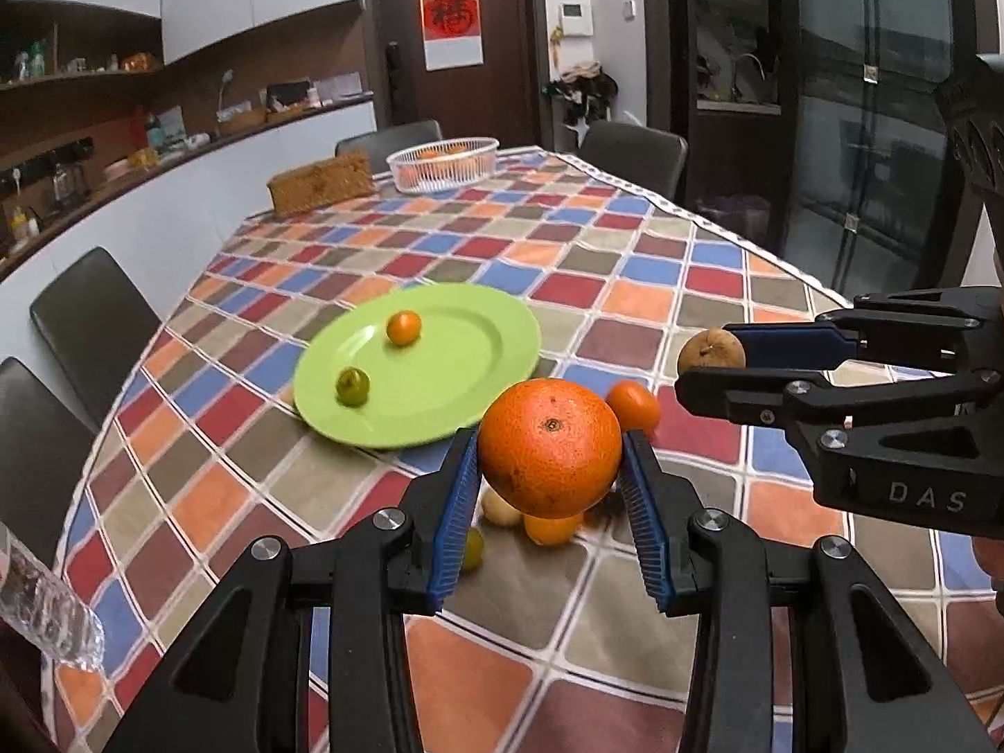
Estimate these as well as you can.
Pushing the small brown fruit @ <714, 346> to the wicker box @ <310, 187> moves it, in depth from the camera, farther
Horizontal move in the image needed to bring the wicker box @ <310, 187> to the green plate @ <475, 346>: right.
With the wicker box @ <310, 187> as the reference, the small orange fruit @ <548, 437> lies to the right in the picture.
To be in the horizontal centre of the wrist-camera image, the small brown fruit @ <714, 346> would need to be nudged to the left.
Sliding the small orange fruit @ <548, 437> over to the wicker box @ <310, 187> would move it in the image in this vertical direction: up.
